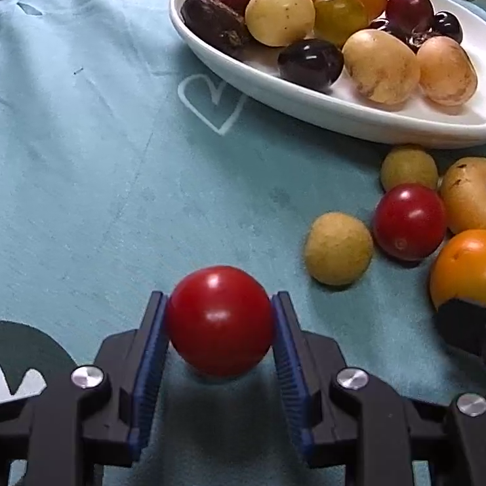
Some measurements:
Q1. open gripper how much for the red tomato?
Options: 3.0 centimetres | 6.2 centimetres
A1. 3.0 centimetres

Q2. checking depth order, the red tomato or the desk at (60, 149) nearer the camera?
Options: the desk | the red tomato
A2. the red tomato

